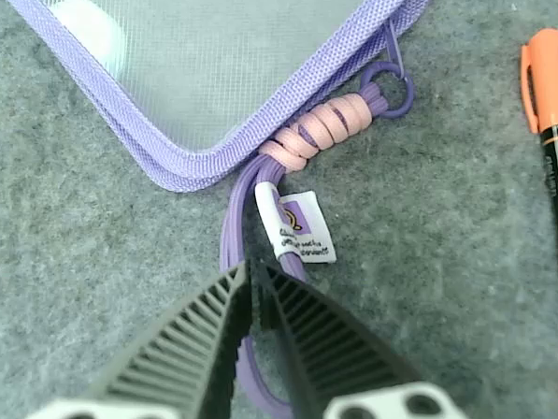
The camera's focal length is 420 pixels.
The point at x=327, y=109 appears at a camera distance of 15.6 cm.
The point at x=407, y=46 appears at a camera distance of 17.6 cm.
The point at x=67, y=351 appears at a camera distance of 15.7 cm.
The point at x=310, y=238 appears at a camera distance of 15.9 cm.
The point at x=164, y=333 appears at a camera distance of 9.9 cm.
